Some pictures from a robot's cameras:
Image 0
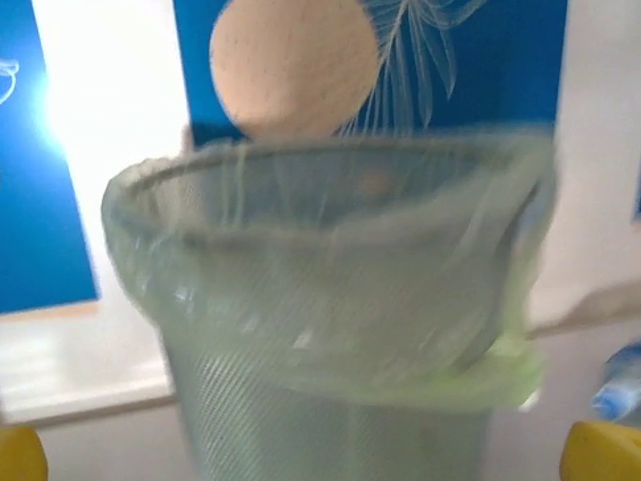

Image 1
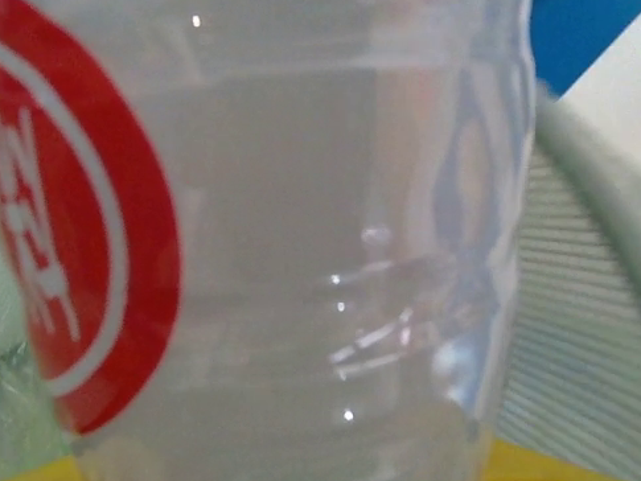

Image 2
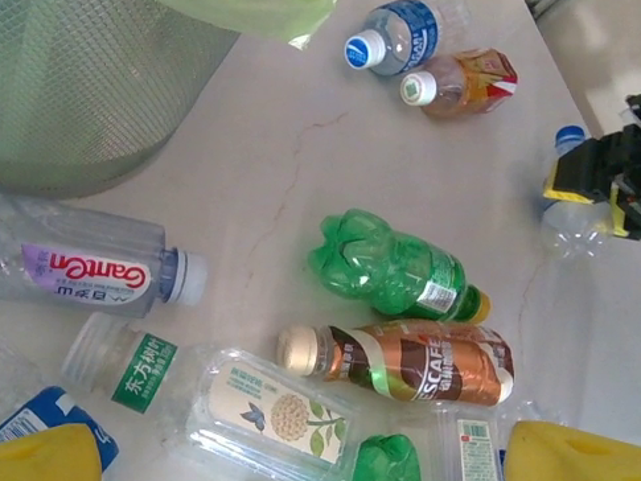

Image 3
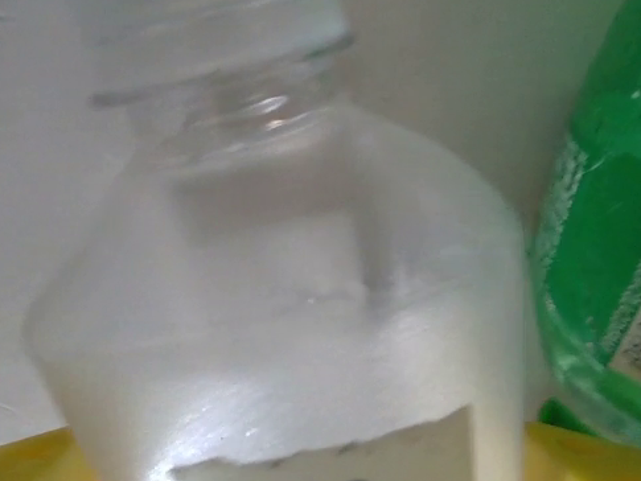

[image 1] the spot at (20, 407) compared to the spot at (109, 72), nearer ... spot at (109, 72)
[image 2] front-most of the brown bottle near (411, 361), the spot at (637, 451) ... spot at (637, 451)
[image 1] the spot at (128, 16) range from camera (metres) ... 0.114
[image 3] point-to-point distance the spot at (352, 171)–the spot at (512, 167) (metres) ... 0.035
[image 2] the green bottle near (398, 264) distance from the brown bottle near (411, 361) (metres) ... 0.065
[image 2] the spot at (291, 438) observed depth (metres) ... 0.265
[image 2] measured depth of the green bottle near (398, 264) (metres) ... 0.358
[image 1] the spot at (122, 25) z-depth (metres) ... 0.114
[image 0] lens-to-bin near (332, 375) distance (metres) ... 0.235
